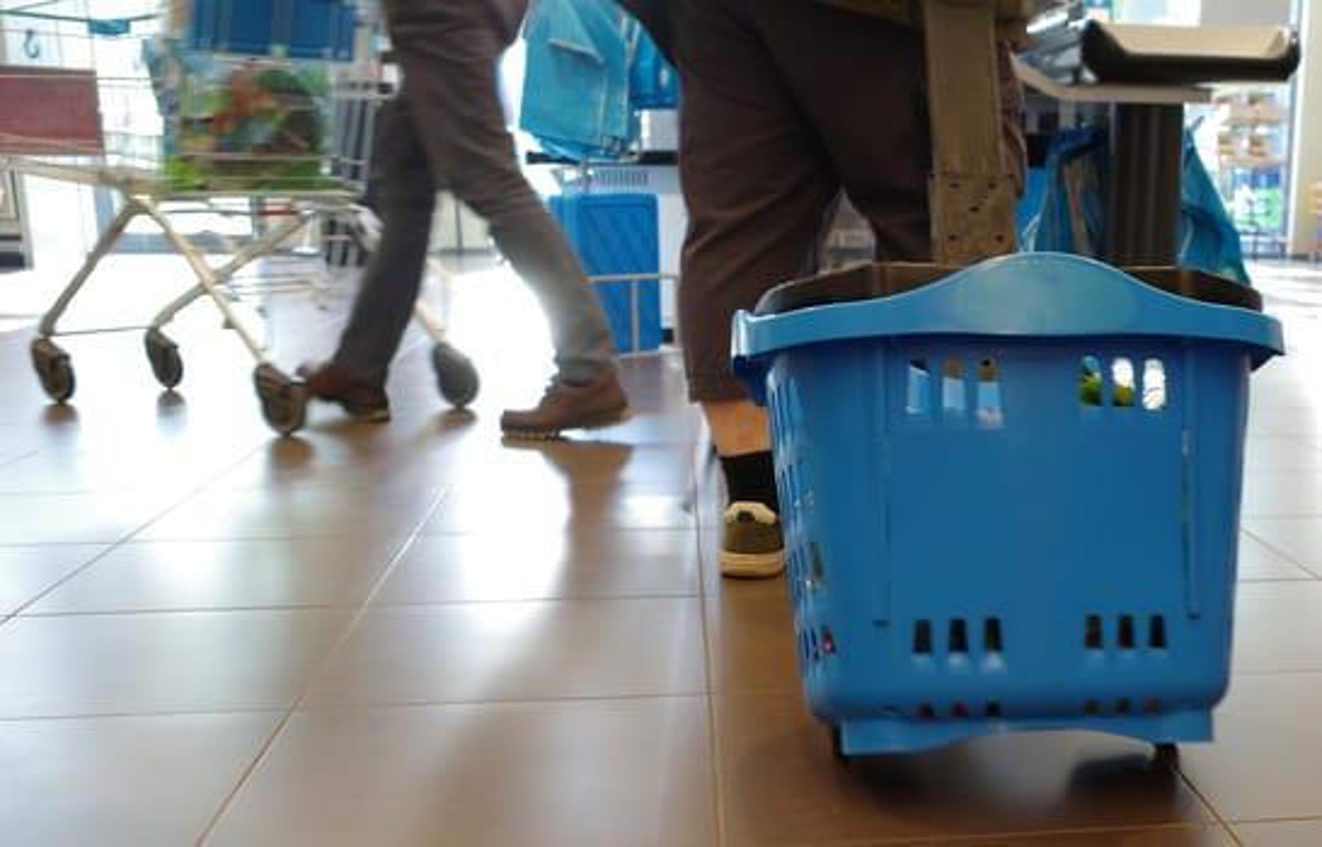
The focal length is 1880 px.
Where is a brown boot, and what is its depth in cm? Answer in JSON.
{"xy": [570, 410], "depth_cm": 399.4}
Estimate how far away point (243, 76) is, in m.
4.188
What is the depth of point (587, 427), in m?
4.029
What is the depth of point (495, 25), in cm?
385.4
